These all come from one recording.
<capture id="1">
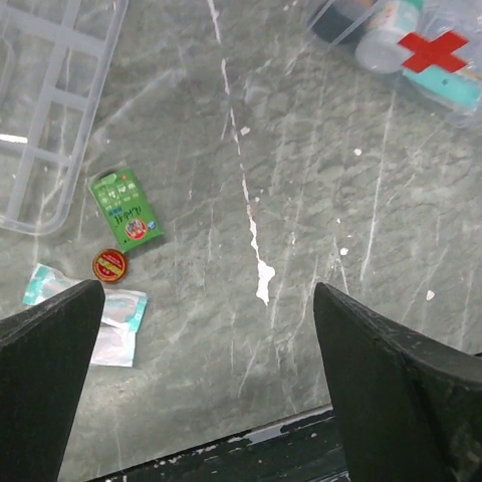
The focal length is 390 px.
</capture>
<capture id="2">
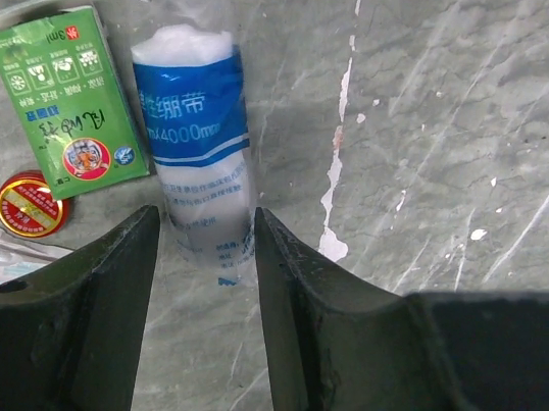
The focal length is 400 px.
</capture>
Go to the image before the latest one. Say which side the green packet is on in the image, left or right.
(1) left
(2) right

(1) left

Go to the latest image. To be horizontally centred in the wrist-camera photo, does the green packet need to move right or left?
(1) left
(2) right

(2) right

